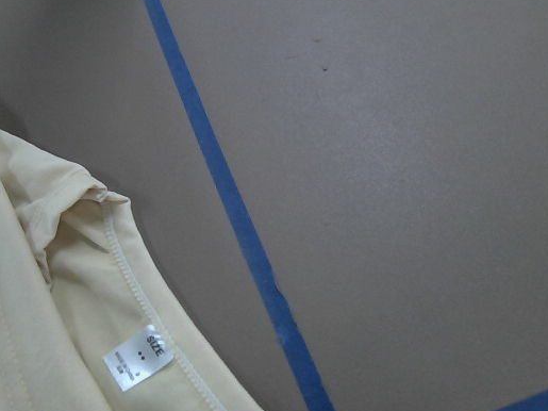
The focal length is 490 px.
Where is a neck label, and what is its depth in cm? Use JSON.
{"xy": [138, 359], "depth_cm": 22.4}
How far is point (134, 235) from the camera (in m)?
0.251
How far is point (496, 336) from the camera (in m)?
0.199
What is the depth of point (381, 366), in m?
0.203
